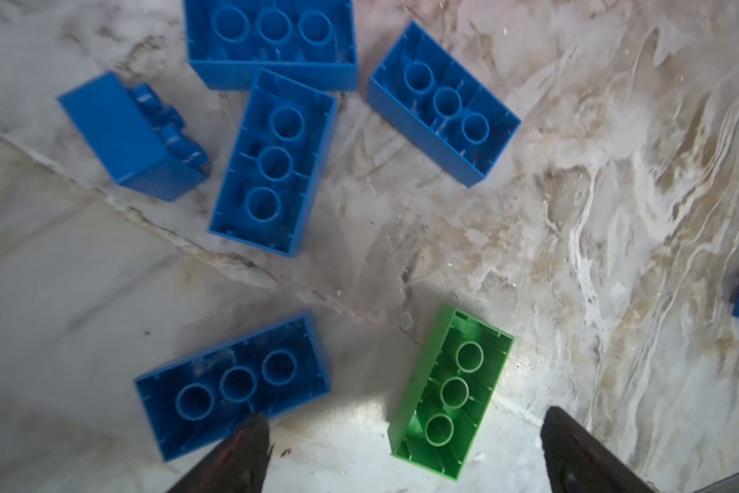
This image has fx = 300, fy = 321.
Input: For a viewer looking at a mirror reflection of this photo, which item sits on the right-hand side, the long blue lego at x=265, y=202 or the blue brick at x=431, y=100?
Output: the long blue lego
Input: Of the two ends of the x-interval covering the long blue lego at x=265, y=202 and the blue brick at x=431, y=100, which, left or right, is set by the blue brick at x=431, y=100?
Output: right
